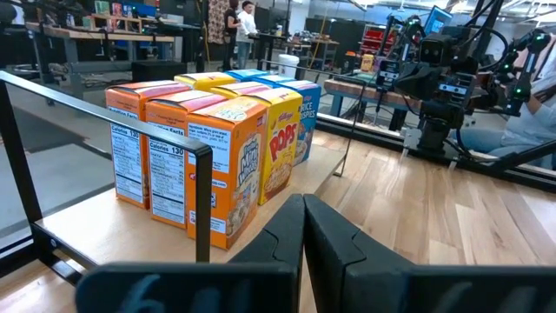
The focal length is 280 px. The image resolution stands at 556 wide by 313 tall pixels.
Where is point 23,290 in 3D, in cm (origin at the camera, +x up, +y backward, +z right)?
(-11.6, -24.5, -22.5)

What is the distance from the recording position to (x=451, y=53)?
0.54 metres

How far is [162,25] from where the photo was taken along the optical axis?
3.87 meters

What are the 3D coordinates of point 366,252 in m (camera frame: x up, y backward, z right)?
(-0.021, -0.063, 0.019)

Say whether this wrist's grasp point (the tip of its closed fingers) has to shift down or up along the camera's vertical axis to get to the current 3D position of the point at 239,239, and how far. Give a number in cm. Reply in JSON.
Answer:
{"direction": "down", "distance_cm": 6.0}

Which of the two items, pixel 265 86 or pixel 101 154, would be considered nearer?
pixel 265 86

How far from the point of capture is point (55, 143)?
2443 millimetres

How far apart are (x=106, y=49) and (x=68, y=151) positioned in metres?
1.86

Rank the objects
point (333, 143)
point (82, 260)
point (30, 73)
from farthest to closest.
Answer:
point (30, 73) → point (333, 143) → point (82, 260)

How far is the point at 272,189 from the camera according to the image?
0.35 m

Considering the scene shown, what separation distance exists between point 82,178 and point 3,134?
2144 millimetres

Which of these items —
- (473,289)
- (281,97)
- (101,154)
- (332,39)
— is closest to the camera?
(473,289)

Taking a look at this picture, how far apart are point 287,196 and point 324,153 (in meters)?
0.18

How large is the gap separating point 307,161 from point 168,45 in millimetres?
4263

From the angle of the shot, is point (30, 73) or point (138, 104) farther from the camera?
point (30, 73)

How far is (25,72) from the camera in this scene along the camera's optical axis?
3.21 m

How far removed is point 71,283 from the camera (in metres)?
0.26

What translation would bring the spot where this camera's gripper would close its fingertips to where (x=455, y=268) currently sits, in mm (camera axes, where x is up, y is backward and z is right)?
(5, 74, 12)

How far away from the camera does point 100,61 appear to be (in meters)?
3.49

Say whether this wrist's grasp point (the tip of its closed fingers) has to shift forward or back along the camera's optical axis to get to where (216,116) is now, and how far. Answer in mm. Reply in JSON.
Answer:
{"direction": "forward", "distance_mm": 108}

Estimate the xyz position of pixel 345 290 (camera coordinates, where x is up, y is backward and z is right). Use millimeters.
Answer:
(-28, -60, 14)

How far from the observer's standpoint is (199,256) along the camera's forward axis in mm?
165

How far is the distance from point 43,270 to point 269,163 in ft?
0.80

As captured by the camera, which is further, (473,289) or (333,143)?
(333,143)

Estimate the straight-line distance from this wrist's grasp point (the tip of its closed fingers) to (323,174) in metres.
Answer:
0.33

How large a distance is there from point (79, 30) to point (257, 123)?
12.372 ft

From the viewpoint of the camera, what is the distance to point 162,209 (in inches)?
10.78
